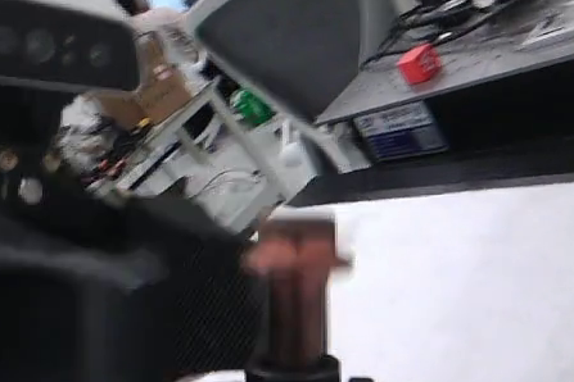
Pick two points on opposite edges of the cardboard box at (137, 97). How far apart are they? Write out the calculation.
Real size ≈ 34.4 cm
Edge pixels: (116, 119), (171, 64)
Size in the image = √((171 − 116)² + (119 − 64)²) = 78 px
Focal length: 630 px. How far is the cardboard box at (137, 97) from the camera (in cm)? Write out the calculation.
Depth = focal length × real size / size in the image = 630 × 34.4 / 78 = 277.8 cm
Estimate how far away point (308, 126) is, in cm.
131.8
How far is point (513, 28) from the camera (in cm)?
68.6
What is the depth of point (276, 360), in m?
0.112
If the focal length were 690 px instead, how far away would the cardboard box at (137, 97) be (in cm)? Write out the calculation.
Depth = focal length × real size / size in the image = 690 × 34.4 / 78 = 304.3 cm
